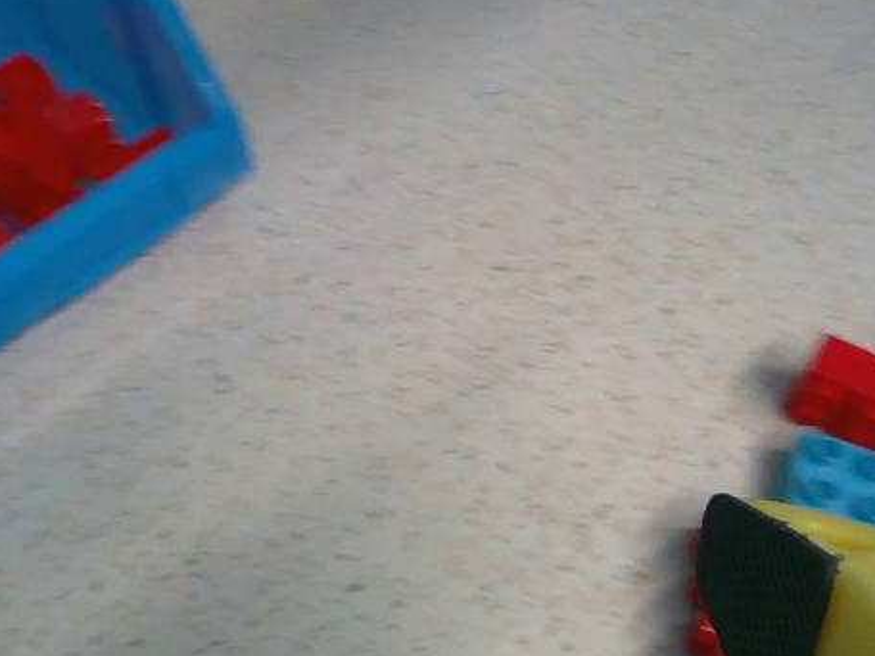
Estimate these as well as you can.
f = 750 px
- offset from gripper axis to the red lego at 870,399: 18.6 cm right / 8.8 cm down.
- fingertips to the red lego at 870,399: 25.2 cm.
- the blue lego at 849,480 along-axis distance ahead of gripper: 12.8 cm.
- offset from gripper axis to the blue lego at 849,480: 17.4 cm right / 10.8 cm down.
